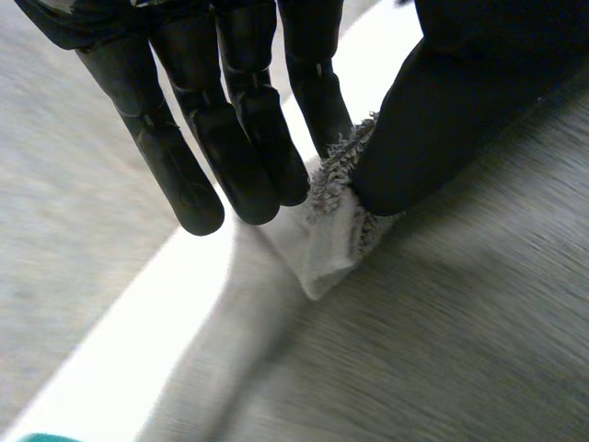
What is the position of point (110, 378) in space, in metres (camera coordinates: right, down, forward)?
(-0.166, 0.139, 0.322)

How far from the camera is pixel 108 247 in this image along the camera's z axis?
1.693 ft

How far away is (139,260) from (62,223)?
113 millimetres

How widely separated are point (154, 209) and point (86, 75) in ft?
0.689

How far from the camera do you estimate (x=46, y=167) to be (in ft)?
1.566

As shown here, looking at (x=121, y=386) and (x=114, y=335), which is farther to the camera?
(x=114, y=335)

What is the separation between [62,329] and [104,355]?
148 mm

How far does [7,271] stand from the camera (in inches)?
17.68

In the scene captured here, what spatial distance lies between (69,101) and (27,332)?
31.3cm

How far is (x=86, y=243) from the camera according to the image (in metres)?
0.501

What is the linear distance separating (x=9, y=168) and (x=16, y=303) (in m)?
0.172

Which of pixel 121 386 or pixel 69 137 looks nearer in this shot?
pixel 121 386

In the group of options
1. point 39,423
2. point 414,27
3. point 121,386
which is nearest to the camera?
point 121,386

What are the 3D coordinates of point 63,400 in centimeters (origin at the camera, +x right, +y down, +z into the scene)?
(-24.2, 18.3, 37.2)

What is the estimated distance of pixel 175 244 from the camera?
0.513m

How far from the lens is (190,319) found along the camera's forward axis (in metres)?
0.294

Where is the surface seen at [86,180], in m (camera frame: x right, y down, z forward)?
(-0.293, -0.062, 0.504)

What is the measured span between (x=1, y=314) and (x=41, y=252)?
0.085 meters

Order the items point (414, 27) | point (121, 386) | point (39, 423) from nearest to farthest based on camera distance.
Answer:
point (121, 386)
point (39, 423)
point (414, 27)

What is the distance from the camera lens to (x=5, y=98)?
456mm

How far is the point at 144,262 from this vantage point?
54.4 cm

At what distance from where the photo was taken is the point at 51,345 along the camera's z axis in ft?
1.549
